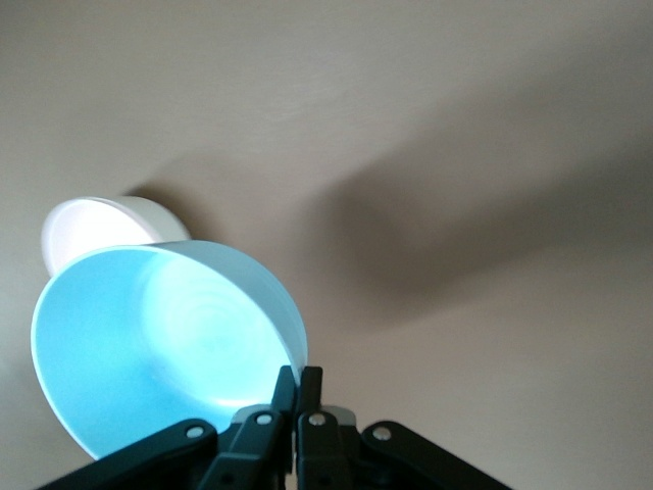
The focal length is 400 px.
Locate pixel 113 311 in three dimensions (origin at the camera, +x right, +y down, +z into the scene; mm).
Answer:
(-100, 30, 182)

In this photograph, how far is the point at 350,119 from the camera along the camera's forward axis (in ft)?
0.894

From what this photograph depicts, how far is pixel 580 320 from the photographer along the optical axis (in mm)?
276

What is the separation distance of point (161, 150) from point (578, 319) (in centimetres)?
34.3

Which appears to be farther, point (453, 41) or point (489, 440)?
point (489, 440)

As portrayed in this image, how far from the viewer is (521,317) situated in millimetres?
287

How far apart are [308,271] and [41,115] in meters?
0.275

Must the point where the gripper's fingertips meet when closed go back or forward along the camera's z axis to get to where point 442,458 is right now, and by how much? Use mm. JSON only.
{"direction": "back", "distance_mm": 65}

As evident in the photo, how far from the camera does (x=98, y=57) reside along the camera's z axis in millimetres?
310

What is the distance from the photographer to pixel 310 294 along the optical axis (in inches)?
13.08

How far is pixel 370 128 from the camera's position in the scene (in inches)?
10.64

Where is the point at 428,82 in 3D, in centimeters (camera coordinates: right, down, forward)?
(6.3, -10.5, 25.0)

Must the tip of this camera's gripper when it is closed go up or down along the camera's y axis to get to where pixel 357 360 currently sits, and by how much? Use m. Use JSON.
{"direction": "down", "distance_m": 0.039}

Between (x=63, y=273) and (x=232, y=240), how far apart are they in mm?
186

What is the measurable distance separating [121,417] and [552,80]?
11.44 inches

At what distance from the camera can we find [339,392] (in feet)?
1.181

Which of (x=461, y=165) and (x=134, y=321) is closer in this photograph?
(x=134, y=321)

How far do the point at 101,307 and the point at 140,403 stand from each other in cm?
5.0

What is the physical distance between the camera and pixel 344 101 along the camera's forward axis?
269 millimetres

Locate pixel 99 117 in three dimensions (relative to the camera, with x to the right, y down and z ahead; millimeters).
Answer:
(-193, -108, 330)

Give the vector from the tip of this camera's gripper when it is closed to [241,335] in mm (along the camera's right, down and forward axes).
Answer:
(-32, -17, 28)

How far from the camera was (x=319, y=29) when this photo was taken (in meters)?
0.257

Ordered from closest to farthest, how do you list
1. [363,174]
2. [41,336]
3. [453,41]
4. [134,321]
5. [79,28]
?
1. [41,336]
2. [134,321]
3. [453,41]
4. [363,174]
5. [79,28]

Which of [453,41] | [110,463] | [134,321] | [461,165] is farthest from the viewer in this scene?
[461,165]

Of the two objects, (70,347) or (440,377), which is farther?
(440,377)

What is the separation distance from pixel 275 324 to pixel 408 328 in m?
0.196

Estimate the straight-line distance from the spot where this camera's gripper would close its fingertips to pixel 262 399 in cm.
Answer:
4.2
